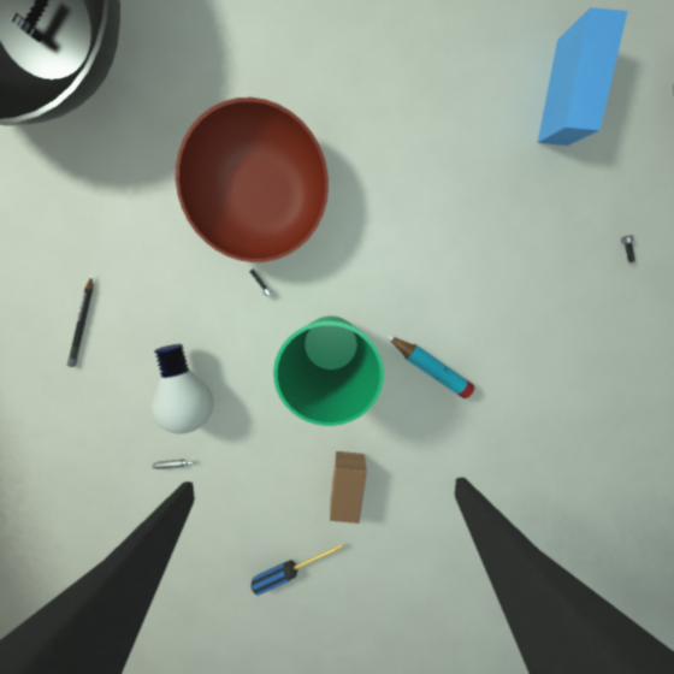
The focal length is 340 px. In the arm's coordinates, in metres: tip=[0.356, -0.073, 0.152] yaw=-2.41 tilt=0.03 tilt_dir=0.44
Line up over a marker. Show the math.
Marker: at (433, 367)
Spot straight below the gripper: (333, 341)
Offset right in the image ~ 0.100 m
Offset up in the image ~ -0.022 m
Image right, in the arm's axes = (cos(yaw), sin(yaw)) = (cos(-2.41), sin(-2.41)) = (-0.744, -0.668)
Image up, in the arm's axes = (-sin(yaw), cos(yaw)) = (0.668, -0.744)
Move = offset right * image right + offset up * image up = 0.100 * (-0.744, -0.668) + (-0.022) * (0.668, -0.744) = (-0.089, -0.050) m
Target = tip + move = (0.356, -0.073) + (-0.089, -0.050) = (0.267, -0.123) m
Length of the move = sqrt((-0.089)**2 + (-0.050)**2) = 0.102 m
Already lined up (within 0.02 m)? 0.102 >= 0.02, so no
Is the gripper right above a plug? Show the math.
Plug: at (171, 463)
Spot straight below the gripper: (333, 341)
Offset right in the image ~ -0.177 m
Offset up in the image ~ -0.138 m
Image right, in the arm's axes = (cos(yaw), sin(yaw)) = (cos(-2.41), sin(-2.41)) = (-0.744, -0.668)
Image up, in the arm's axes = (-sin(yaw), cos(yaw)) = (0.668, -0.744)
Move = offset right * image right + offset up * image up = -0.177 * (-0.744, -0.668) + (-0.138) * (0.668, -0.744) = (0.040, 0.221) m
Target = tip + move = (0.356, -0.073) + (0.040, 0.221) = (0.396, 0.148) m
Length of the move = sqrt(0.040**2 + 0.221**2) = 0.225 m
Lined up (within 0.02 m)? 0.225 >= 0.02, so no
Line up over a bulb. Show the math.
Bulb: at (179, 394)
Spot straight below the gripper: (333, 341)
Offset right in the image ~ -0.140 m
Offset up in the image ~ -0.039 m
Image right, in the arm's axes = (cos(yaw), sin(yaw)) = (cos(-2.41), sin(-2.41)) = (-0.744, -0.668)
Image up, in the arm's axes = (-sin(yaw), cos(yaw)) = (0.668, -0.744)
Move = offset right * image right + offset up * image up = -0.140 * (-0.744, -0.668) + (-0.039) * (0.668, -0.744) = (0.078, 0.123) m
Target = tip + move = (0.356, -0.073) + (0.078, 0.123) = (0.434, 0.050) m
Length of the move = sqrt(0.078**2 + 0.123**2) = 0.146 m
Already lined up (within 0.02 m)? 0.146 >= 0.02, so no
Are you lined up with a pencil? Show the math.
Pencil: at (81, 323)
Spot straight below the gripper: (333, 341)
Offset right in the image ~ -0.250 m
Offset up in the image ~ 0.018 m
Image right, in the arm's axes = (cos(yaw), sin(yaw)) = (cos(-2.41), sin(-2.41)) = (-0.744, -0.668)
Image up, in the arm's axes = (-sin(yaw), cos(yaw)) = (0.668, -0.744)
Move = offset right * image right + offset up * image up = -0.250 * (-0.744, -0.668) + 0.018 * (0.668, -0.744) = (0.198, 0.154) m
Target = tip + move = (0.356, -0.073) + (0.198, 0.154) = (0.554, 0.081) m
Length of the move = sqrt(0.198**2 + 0.154**2) = 0.251 m
Lined up (within 0.02 m)? 0.251 >= 0.02, so no
